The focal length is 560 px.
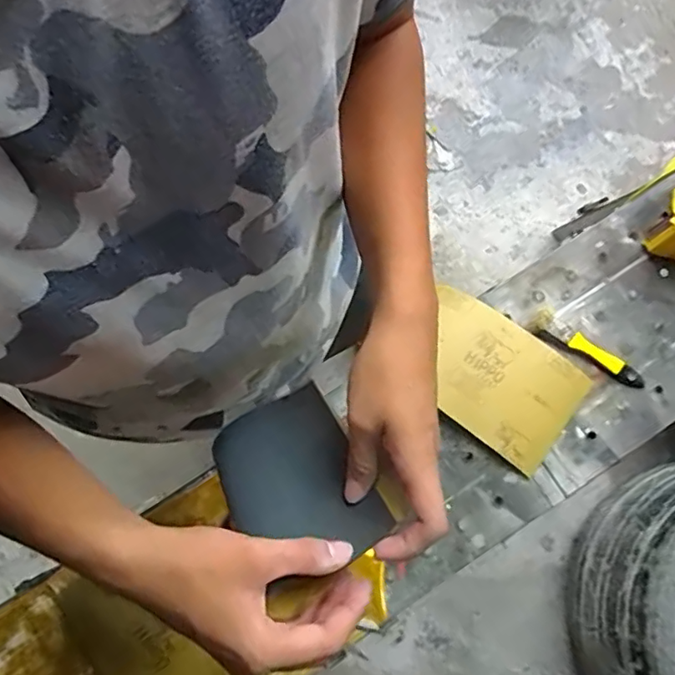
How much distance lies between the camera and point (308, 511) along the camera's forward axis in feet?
1.239

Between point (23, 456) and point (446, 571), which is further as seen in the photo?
point (446, 571)

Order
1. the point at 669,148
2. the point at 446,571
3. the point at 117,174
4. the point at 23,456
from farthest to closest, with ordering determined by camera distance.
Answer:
the point at 669,148
the point at 446,571
the point at 23,456
the point at 117,174

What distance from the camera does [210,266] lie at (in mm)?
299

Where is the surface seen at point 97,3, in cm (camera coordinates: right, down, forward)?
(-7.2, -10.1, 16.9)

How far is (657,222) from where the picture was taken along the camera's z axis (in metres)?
0.727

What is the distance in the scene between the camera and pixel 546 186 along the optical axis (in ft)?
4.732

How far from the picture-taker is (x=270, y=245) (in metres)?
0.309

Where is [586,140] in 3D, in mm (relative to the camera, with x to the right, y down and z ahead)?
(655, -516, 1473)

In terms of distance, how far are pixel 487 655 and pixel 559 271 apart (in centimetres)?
94.6

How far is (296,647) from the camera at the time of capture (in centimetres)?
30.2

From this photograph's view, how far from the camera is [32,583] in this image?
0.636 m

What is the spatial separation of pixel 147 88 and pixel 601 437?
0.626 meters

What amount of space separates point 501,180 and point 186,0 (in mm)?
1372

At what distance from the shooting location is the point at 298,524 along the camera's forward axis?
1.227ft

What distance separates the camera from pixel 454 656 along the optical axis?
1.236 m

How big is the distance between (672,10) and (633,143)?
0.408 m

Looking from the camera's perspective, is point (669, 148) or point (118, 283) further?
point (669, 148)

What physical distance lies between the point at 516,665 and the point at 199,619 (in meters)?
1.186

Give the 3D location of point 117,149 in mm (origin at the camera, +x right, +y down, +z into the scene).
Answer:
(-81, -69, 208)

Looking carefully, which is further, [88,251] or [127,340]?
[127,340]

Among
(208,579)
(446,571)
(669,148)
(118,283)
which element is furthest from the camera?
(669,148)

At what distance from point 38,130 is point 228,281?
0.463 ft
